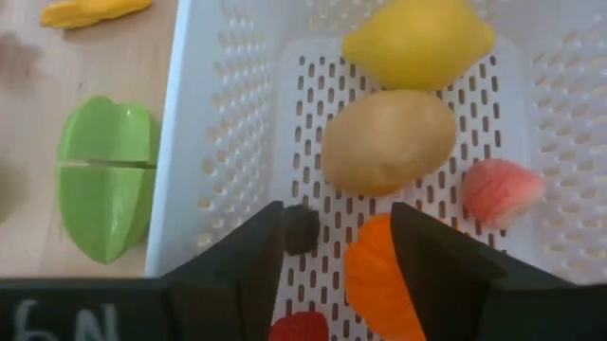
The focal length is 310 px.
side offset from the jaws to the tan potato	right by 0.9 inches
side offset from the jaws to the yellow lemon	right by 1.5 inches
the yellow lemon offset from fingertips along pointing direction	1.7 inches
the tan potato up/down from approach axis (gripper frame)	up by 0.9 inches
the yellow lemon above/below tool axis (wrist cam)	up by 2.4 inches
